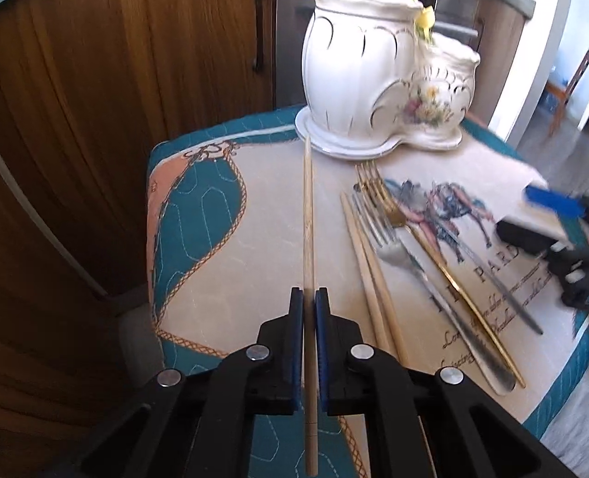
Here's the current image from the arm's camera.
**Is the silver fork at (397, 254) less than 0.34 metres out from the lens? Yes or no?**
yes

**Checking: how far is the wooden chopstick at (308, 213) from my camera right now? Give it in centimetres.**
16.2 centimetres

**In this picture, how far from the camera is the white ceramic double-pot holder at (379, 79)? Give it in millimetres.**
174 millimetres

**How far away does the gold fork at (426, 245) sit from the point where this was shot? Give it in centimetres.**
20.0 centimetres

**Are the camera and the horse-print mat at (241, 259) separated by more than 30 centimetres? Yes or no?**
no

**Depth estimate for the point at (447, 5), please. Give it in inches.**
16.7 inches

